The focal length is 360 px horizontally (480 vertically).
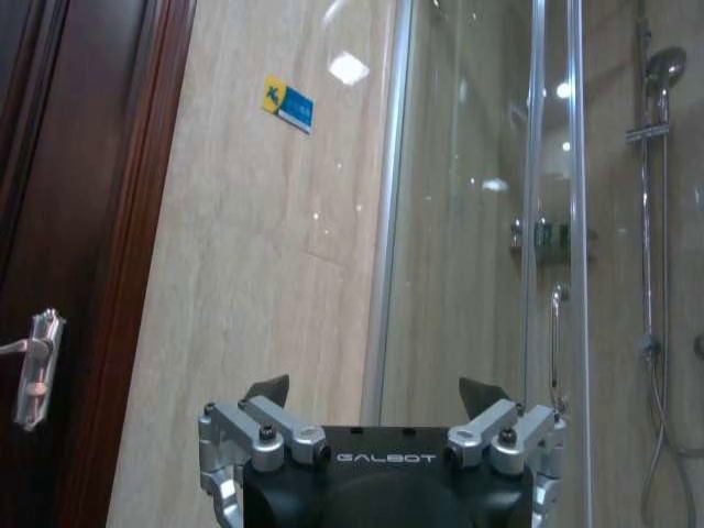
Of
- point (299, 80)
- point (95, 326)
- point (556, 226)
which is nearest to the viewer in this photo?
point (95, 326)

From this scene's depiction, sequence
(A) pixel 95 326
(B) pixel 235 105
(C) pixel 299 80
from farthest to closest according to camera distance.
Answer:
(C) pixel 299 80
(B) pixel 235 105
(A) pixel 95 326

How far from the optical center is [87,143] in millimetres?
644

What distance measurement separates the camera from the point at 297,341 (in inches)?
30.17

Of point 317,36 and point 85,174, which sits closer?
point 85,174

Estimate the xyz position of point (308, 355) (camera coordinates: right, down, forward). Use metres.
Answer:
(-0.107, 0.145, 0.781)

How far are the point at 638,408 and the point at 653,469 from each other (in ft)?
0.43

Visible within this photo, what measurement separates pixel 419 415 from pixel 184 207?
0.56 meters

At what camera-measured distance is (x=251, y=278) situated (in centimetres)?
71.5

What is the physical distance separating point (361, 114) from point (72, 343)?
70.9 cm

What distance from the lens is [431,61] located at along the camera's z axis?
92.8cm

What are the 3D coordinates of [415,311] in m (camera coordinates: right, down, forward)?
(0.130, 0.075, 0.810)

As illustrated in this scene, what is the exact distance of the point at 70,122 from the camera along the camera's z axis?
633 millimetres

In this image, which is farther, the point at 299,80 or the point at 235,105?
the point at 299,80

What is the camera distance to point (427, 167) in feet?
2.84

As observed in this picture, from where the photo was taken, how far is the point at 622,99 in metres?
1.30

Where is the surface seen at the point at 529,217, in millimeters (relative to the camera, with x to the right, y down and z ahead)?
(308, -67, 640)

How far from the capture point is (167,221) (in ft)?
2.07

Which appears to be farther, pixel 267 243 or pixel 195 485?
pixel 267 243

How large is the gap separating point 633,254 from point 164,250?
138.8cm

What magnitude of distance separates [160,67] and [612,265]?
1407 mm

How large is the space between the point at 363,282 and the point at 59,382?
604 millimetres

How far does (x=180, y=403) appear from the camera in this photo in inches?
24.56
